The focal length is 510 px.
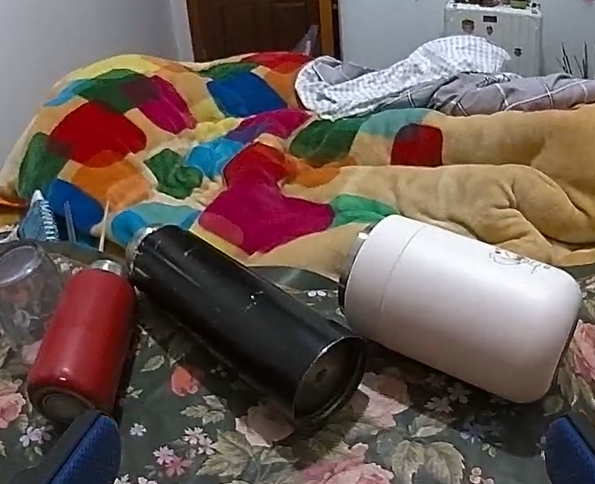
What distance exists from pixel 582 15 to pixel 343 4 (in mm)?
1000

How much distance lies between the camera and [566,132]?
58.2 cm

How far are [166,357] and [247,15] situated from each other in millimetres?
2668

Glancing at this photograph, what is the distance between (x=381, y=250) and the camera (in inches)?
11.62

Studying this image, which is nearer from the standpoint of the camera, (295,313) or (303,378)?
(303,378)

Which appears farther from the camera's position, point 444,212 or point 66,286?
point 444,212

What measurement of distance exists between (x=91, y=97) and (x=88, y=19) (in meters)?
1.427

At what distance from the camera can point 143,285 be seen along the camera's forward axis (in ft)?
1.182

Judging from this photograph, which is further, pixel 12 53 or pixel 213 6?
pixel 213 6

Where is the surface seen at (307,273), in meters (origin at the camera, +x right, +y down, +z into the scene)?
(0.009, 0.030, 0.490)

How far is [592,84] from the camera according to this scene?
69.7cm

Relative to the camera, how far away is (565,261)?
1.668 ft

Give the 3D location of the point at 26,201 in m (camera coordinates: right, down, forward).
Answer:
(-0.467, -0.075, 0.784)

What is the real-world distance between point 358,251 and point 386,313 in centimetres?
4.1

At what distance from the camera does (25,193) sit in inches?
31.05

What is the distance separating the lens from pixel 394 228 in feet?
0.996

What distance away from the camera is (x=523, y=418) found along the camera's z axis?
271mm
